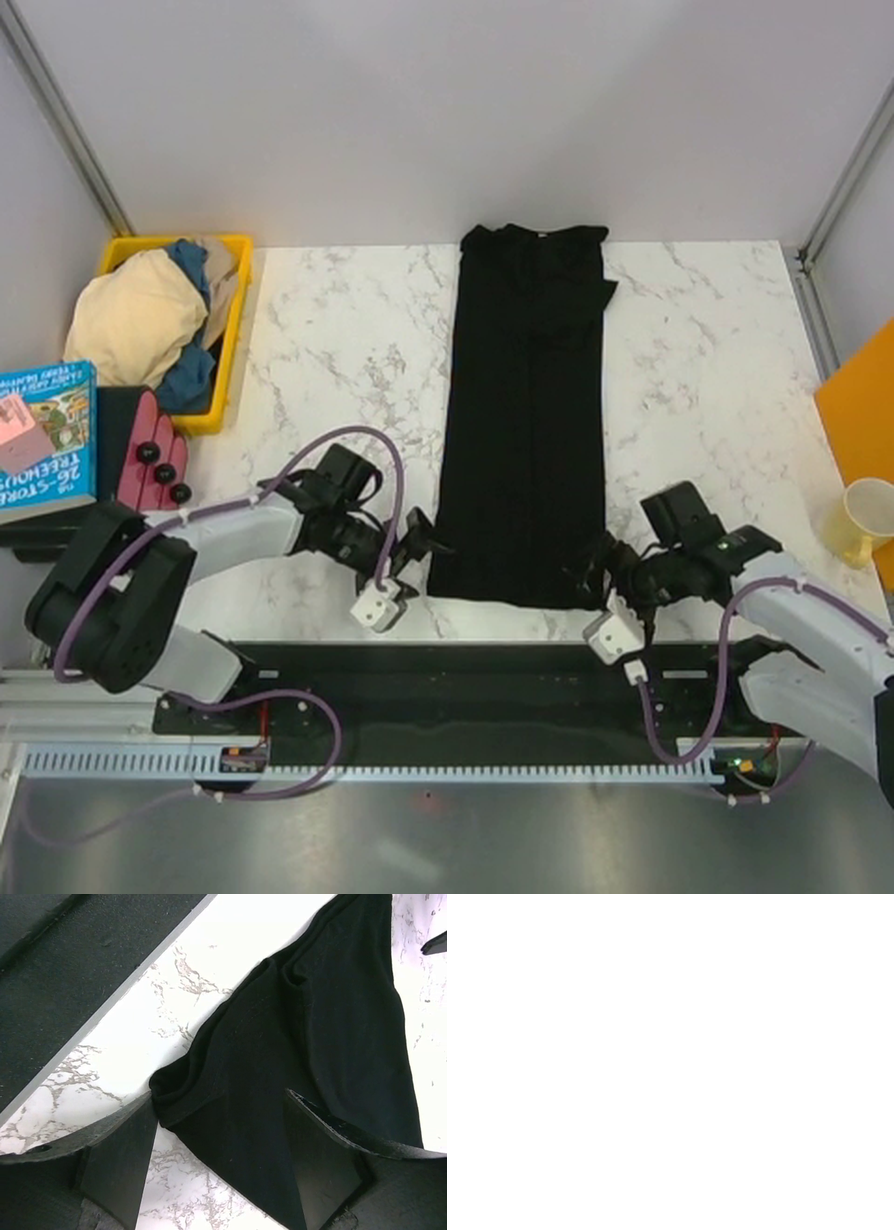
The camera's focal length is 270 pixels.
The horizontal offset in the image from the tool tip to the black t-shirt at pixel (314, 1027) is seven centimetres right.
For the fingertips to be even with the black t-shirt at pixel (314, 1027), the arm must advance seven centimetres.
